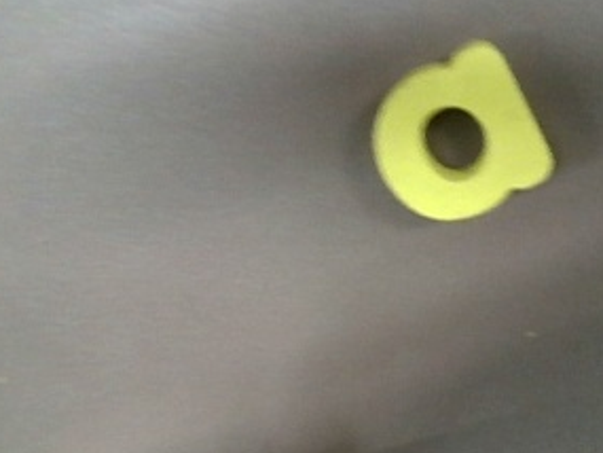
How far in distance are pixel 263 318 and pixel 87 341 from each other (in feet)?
0.110

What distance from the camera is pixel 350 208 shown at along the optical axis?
0.465 ft

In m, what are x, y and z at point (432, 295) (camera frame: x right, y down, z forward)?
(0.023, 0.012, 0.145)

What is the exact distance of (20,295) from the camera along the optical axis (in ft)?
0.504

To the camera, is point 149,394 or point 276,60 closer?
point 276,60

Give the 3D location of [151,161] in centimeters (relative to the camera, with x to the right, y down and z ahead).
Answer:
(-2.6, -1.1, 14.3)

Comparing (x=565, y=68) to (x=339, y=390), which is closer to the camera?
(x=565, y=68)

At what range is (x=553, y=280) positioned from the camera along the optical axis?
0.463 ft

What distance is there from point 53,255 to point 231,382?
0.040 meters

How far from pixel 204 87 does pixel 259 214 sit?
0.024m

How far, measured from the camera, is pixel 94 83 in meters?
0.141

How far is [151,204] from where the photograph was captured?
0.478 ft

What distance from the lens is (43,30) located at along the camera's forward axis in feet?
0.456

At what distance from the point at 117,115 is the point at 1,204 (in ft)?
0.091

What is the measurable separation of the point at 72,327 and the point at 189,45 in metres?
0.057

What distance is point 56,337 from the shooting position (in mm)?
155

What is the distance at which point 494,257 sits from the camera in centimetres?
14.1

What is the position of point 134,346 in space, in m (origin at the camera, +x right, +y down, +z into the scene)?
(-0.031, 0.022, 0.154)

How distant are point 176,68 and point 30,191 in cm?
3.5

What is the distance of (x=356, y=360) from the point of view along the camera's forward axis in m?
0.150
